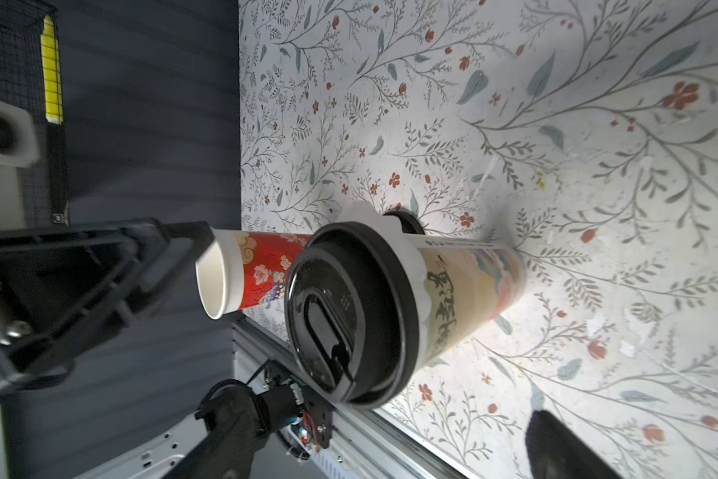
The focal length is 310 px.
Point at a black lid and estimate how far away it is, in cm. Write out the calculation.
Position in the image: (349, 300)
Edge pixels: (328, 225), (374, 406)
Apparent size = √((374 − 328)² + (406 − 225)²) = 187 px
Actual size ≈ 8.4 cm
Distance = focal length × actual size ÷ apparent size = 310 × 8.4 ÷ 187 = 13.9 cm
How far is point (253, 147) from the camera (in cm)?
61.4
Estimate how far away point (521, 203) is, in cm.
26.2
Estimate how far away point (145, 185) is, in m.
0.583
